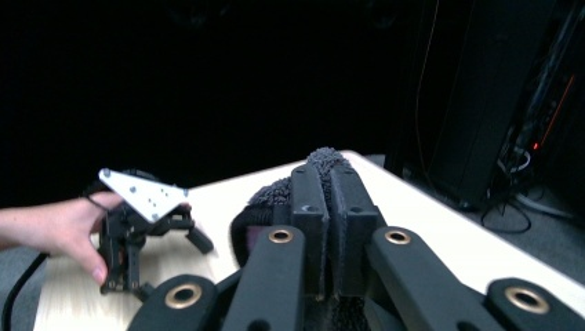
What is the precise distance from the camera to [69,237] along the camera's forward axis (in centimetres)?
30.6

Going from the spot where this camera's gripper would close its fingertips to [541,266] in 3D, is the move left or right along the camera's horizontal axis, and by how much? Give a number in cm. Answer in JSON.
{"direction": "right", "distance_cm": 33.0}

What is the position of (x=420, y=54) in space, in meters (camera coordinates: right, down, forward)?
(0.593, -0.513, 1.382)

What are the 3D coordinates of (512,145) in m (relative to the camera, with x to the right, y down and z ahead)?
(1.162, -0.104, 1.568)

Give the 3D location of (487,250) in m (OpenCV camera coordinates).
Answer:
(0.282, 0.123, 0.429)

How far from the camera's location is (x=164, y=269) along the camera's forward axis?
38.6 centimetres

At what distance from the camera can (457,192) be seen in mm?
1568

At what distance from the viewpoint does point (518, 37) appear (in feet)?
3.947

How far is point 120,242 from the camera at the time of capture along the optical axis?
0.327 metres

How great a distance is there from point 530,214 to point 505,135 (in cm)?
66.0

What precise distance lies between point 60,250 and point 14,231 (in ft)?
0.146

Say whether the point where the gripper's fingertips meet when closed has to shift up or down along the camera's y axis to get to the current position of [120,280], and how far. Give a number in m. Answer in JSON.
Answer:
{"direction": "down", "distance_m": 0.114}

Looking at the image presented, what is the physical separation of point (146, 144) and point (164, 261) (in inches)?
29.80

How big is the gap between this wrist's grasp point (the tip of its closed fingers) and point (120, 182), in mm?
266

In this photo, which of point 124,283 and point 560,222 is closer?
point 124,283

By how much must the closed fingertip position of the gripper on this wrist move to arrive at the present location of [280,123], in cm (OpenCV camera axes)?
(-5.7, -18.5, 117.0)

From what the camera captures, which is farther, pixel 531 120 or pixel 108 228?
pixel 531 120

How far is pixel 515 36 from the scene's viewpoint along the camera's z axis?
1.209 metres

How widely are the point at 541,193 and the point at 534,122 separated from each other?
0.428m

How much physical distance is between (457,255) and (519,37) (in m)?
1.222

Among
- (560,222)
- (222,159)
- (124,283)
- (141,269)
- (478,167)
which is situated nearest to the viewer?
(124,283)

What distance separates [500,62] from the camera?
1272mm

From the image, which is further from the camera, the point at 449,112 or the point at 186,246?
the point at 449,112

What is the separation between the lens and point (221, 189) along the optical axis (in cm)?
55.0

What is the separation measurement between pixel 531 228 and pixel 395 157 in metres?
0.819

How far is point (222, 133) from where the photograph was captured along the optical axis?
3.829 feet

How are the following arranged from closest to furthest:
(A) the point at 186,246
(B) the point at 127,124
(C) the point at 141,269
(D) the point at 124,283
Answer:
1. (D) the point at 124,283
2. (C) the point at 141,269
3. (A) the point at 186,246
4. (B) the point at 127,124
